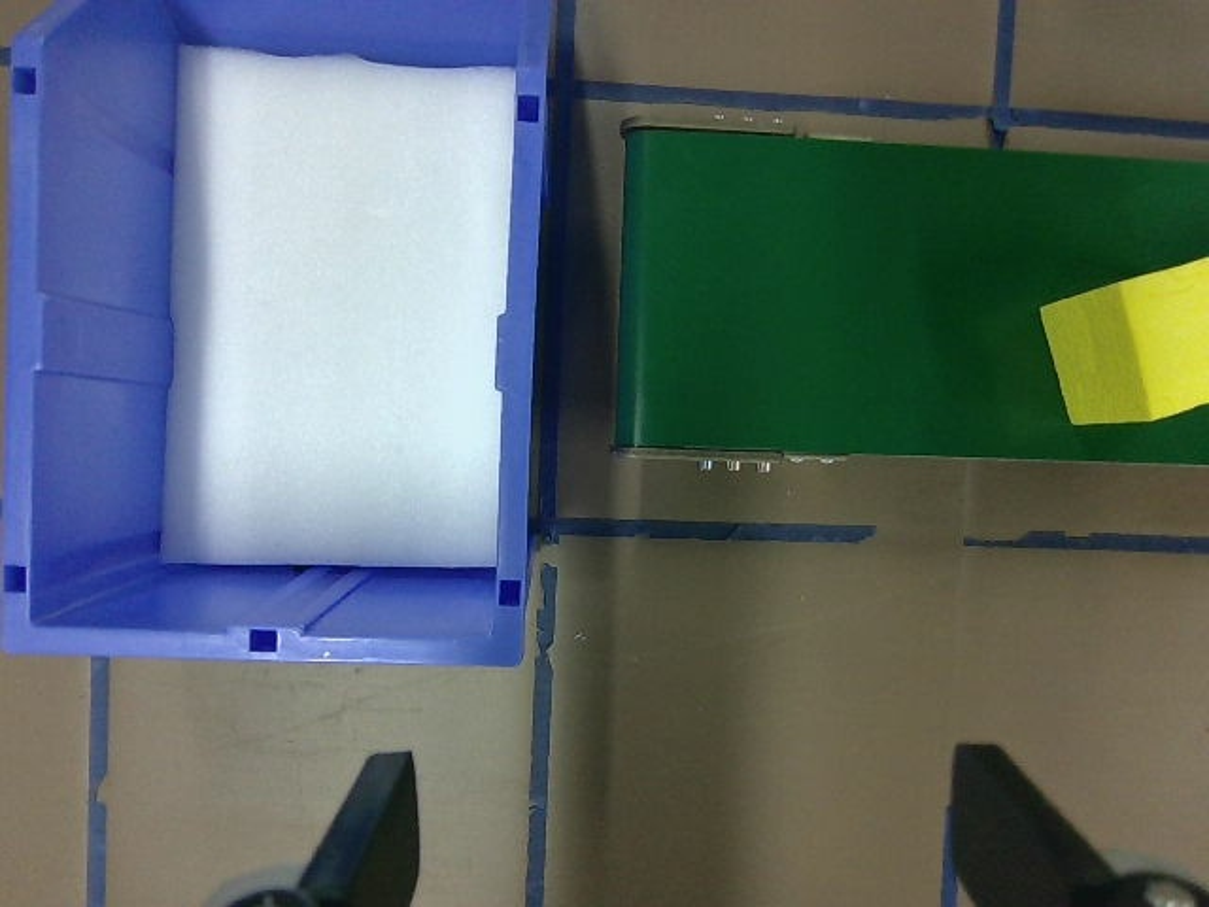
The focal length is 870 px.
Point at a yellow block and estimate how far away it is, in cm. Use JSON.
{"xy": [1130, 339], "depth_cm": 37.7}
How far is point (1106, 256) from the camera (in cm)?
42.4
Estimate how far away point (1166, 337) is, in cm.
37.3
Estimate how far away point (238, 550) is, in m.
0.443
